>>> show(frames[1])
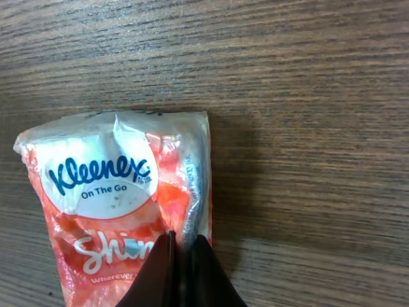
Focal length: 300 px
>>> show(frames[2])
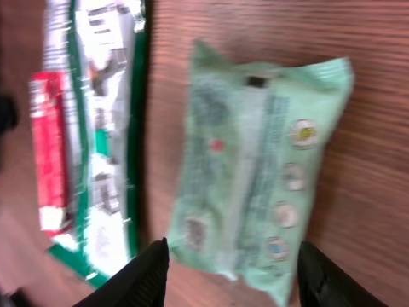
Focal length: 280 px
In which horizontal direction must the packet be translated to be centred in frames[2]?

Left

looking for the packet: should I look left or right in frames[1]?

Left

